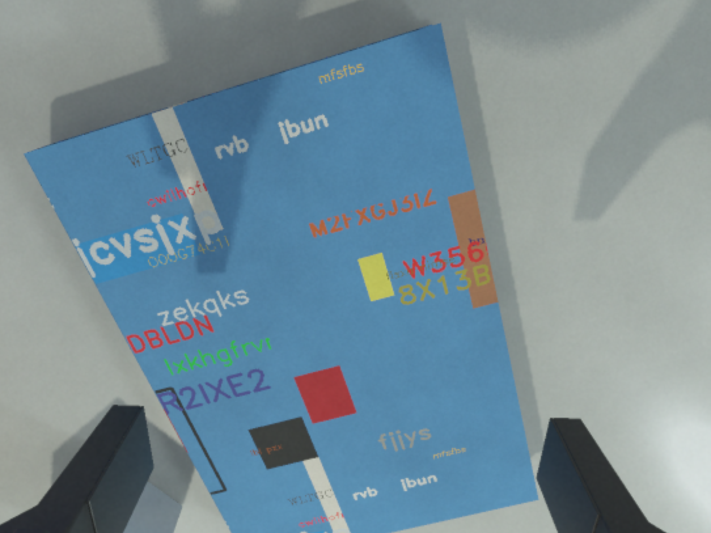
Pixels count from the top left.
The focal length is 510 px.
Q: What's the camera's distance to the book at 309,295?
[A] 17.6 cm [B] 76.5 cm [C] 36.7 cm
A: A
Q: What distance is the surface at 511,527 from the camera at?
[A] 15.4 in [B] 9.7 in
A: B
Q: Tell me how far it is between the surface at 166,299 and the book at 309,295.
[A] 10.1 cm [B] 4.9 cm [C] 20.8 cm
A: B
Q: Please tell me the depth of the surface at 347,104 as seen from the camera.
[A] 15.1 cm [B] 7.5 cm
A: A
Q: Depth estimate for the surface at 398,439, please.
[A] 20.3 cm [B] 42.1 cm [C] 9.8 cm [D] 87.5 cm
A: A
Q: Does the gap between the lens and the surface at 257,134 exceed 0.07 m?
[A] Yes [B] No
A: A
